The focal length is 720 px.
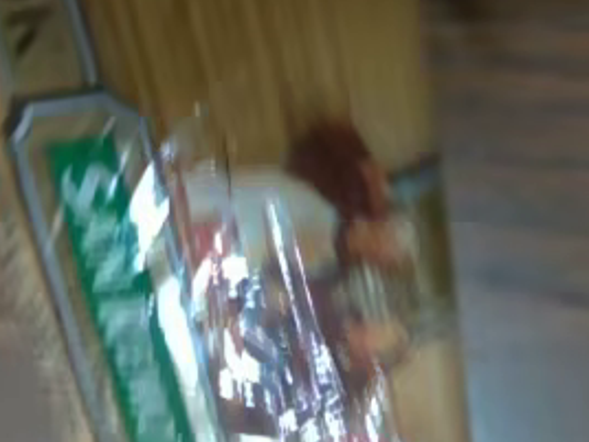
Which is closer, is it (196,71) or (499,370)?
(196,71)

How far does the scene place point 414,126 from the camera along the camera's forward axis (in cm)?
12.4

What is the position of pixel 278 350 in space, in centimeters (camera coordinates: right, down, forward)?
(-0.3, 2.3, 12.9)

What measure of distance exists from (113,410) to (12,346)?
43mm

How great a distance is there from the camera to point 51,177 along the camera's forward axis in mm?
119

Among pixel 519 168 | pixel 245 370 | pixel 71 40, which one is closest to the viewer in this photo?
pixel 71 40

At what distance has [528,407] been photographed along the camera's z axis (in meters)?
0.172

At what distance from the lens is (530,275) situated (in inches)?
6.32

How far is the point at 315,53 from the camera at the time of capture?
4.42 inches

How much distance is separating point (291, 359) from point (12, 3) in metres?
0.076

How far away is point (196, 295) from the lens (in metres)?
0.124

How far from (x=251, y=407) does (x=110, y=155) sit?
0.053m

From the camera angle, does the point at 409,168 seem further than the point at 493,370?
No

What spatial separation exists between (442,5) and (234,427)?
9.0 centimetres

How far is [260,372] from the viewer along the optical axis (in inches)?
5.11

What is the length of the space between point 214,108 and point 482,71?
6.1 cm

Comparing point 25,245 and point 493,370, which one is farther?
point 493,370

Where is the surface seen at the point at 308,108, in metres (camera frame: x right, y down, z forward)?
(0.002, -0.018, 0.115)

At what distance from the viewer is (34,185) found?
122 mm

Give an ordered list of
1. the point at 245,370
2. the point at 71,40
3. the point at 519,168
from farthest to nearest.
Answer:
the point at 519,168 → the point at 245,370 → the point at 71,40

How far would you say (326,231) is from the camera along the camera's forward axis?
12.2cm

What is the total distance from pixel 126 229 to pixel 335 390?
48 mm

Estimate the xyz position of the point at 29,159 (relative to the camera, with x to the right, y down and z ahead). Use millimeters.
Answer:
(-45, -10, 120)
